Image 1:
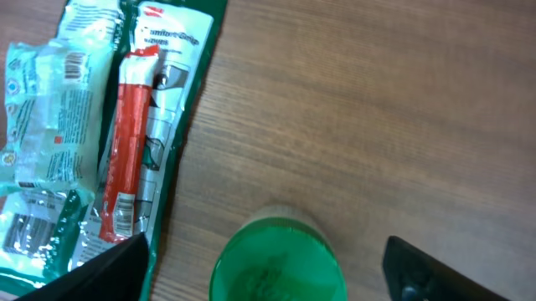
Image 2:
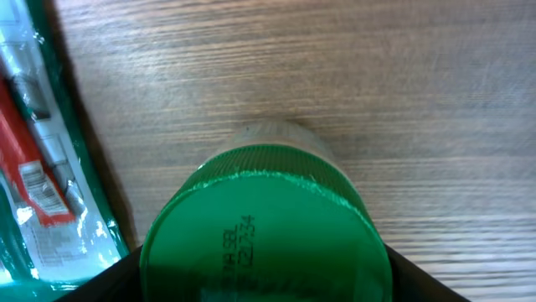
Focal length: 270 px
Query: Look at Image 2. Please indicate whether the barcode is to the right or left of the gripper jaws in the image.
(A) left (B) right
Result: A
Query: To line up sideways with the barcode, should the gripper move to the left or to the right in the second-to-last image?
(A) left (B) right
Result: A
